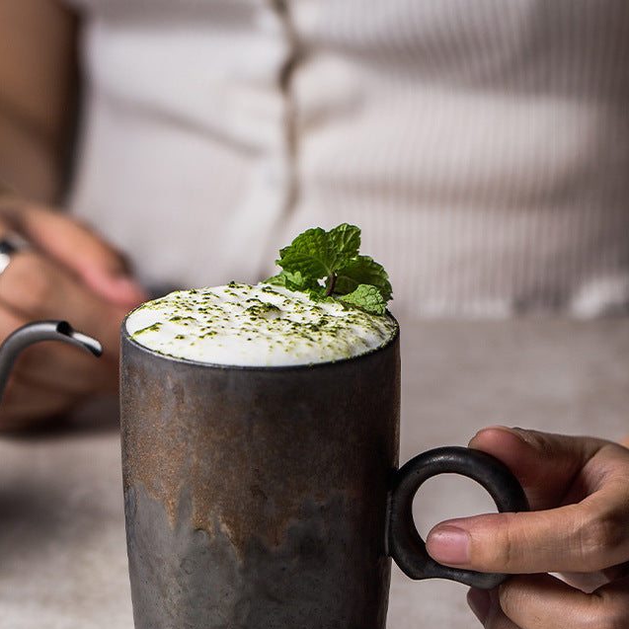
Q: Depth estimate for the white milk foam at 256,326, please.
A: 46.3 cm
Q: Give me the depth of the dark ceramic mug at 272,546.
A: 46.0 cm
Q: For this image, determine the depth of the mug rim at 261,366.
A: 44.5 cm
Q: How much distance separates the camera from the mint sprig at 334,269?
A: 50.0 cm
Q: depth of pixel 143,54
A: 95.3 cm
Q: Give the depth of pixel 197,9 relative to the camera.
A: 90.8 cm
